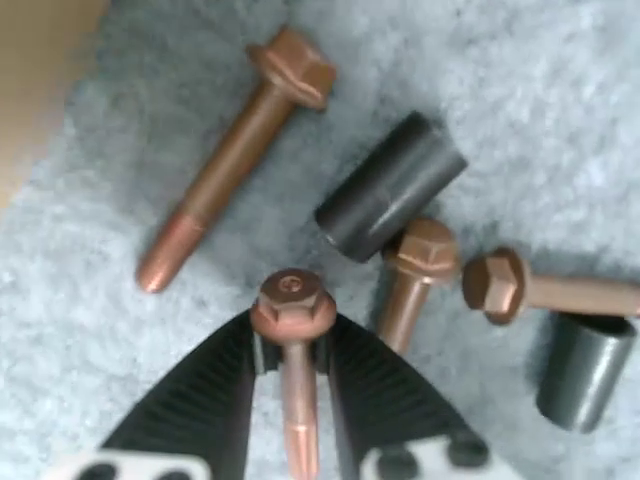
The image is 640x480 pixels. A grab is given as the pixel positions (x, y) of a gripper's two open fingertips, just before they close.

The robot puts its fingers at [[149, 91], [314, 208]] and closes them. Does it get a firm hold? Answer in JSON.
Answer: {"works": false, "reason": "blocked"}

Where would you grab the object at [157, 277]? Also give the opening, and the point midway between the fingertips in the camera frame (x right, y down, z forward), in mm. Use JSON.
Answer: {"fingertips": [[163, 131], [274, 218]], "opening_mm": 34, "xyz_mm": [-24, -16, 112]}

